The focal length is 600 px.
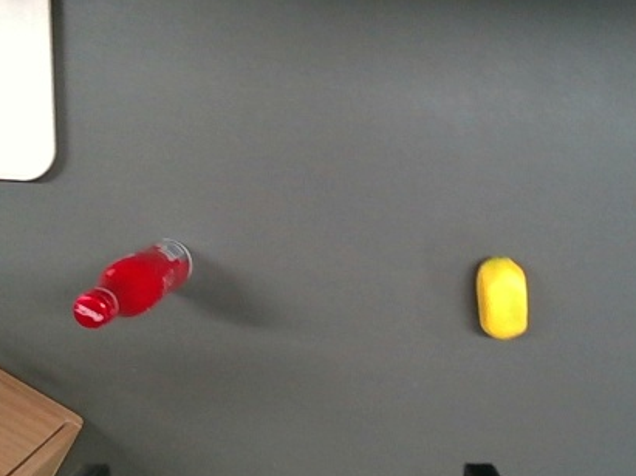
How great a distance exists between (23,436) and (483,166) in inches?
20.83

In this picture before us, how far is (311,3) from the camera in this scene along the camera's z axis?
22.70 inches

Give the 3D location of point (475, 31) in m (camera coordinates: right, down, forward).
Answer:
(0.149, -0.194, 0.572)

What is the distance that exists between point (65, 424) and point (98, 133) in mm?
312

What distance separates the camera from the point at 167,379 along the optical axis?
64.5 cm

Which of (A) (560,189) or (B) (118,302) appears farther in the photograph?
(A) (560,189)

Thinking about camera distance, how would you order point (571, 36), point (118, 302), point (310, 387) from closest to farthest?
point (118, 302), point (571, 36), point (310, 387)

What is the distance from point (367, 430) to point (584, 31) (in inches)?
17.91

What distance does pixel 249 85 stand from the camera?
23.29 inches

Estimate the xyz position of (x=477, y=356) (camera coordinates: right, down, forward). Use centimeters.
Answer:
(16.7, 12.5, 62.1)

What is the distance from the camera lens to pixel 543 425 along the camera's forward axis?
62.8cm

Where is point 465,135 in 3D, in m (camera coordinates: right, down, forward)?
(0.143, -0.100, 0.587)

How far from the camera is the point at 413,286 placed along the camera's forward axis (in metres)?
0.613

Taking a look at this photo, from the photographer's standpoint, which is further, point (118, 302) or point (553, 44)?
point (553, 44)

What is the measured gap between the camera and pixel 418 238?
1.985 feet

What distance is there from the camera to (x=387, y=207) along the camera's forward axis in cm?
60.2

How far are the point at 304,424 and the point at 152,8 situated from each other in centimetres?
45.4

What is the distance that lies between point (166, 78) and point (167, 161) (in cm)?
8.1

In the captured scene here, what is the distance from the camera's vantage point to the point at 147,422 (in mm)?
654

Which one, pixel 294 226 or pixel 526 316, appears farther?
pixel 294 226

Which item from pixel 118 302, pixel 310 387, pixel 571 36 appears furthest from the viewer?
pixel 310 387

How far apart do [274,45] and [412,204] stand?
0.672 ft

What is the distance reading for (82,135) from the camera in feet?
1.997
